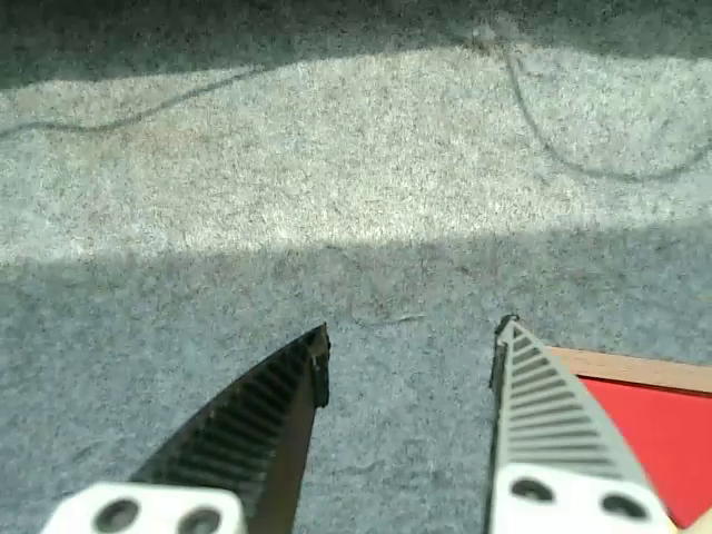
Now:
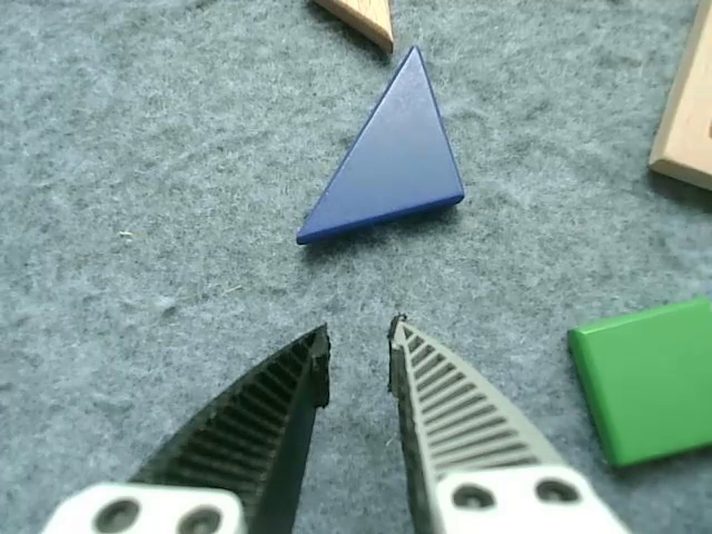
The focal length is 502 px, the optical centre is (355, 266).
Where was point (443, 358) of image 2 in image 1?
on the gripper
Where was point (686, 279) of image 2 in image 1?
out of view
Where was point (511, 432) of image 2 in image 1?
on the gripper
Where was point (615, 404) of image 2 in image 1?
out of view
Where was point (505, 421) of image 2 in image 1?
on the gripper
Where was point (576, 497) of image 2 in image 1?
on the gripper
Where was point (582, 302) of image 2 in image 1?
out of view
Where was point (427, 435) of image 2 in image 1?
on the gripper
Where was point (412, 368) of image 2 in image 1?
on the gripper
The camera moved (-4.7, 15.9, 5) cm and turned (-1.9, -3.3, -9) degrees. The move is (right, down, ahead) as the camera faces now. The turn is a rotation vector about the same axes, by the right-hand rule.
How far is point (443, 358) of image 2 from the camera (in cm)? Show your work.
Match in image 1: it moves with the camera, so can't triangulate
Depth ≈ 10.2 cm
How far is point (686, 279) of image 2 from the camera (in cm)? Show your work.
Match in image 1: out of view, so can't triangulate
Depth ≈ 13.6 cm
